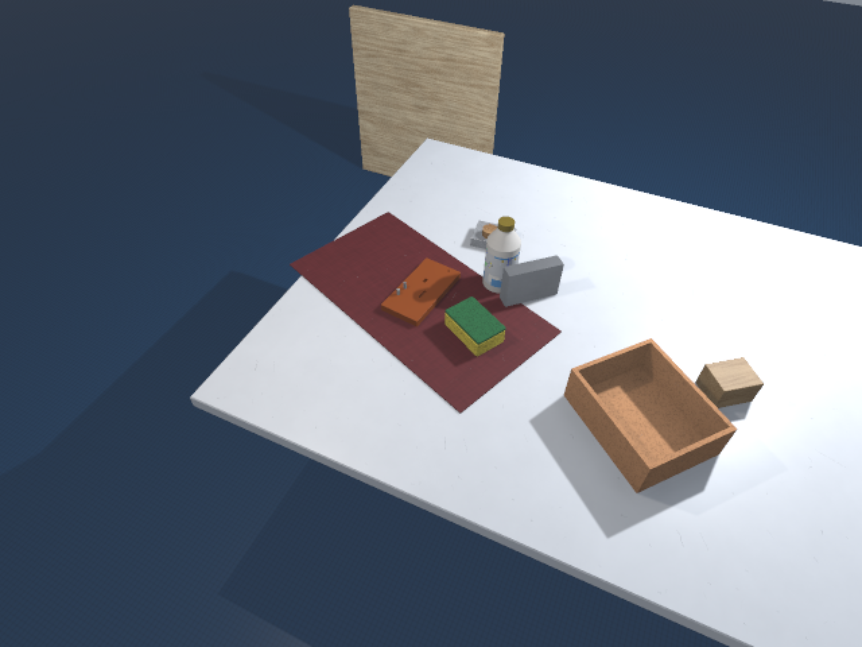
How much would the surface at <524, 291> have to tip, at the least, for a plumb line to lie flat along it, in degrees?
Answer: 0
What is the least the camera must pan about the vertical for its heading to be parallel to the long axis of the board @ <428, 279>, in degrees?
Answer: 32
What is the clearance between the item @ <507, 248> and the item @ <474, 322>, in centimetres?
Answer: 6.7
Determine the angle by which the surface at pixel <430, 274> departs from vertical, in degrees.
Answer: 89
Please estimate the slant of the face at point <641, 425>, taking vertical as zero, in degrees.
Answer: 90
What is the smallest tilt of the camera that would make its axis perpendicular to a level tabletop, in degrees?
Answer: 43
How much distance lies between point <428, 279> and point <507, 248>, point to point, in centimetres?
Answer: 17.1
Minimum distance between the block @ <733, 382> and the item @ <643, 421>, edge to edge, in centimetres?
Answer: 5.1
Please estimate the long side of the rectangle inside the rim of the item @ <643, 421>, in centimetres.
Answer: 17.9
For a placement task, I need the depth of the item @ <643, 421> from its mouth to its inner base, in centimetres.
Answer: 6.4
